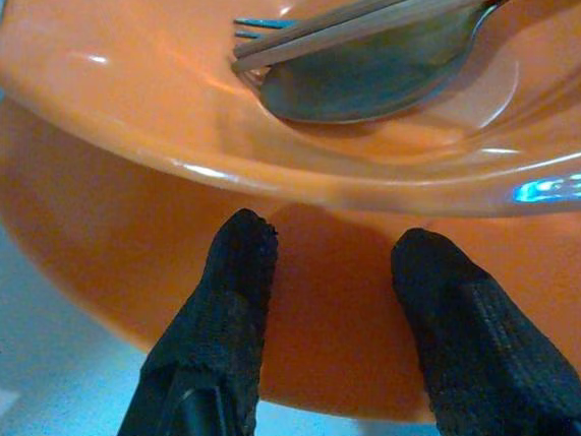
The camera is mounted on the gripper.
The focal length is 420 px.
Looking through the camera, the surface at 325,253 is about 10.7 cm away.
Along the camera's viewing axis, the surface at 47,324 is 10.9 cm out.
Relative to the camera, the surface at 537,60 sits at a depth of 12.6 cm.
